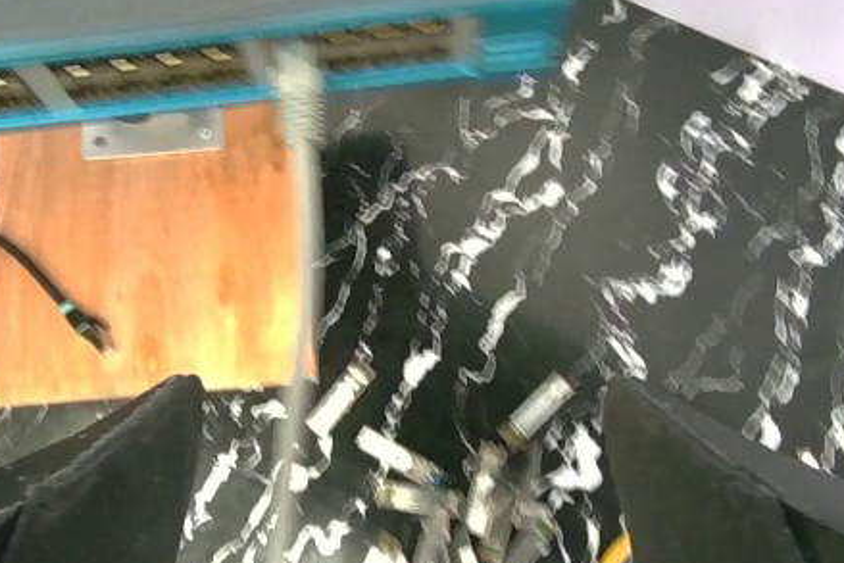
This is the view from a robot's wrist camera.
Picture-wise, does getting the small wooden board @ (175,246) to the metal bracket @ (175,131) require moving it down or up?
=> Up
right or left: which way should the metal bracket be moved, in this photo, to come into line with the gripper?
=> Right
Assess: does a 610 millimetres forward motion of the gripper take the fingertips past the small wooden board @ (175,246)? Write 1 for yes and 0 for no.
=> 1
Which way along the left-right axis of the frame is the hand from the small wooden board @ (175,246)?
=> Right
